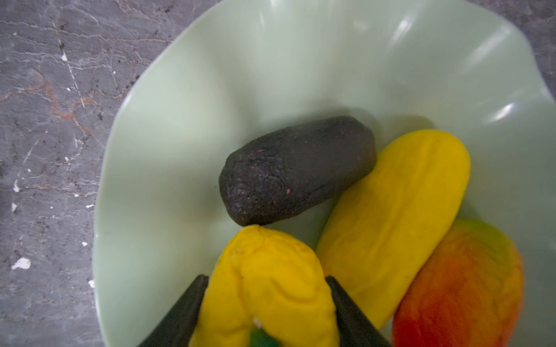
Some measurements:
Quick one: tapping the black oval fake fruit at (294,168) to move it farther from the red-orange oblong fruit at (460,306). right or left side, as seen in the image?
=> right
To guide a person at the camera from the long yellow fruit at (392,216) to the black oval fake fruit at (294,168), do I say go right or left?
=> left
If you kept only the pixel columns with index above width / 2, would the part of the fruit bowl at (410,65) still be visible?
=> yes
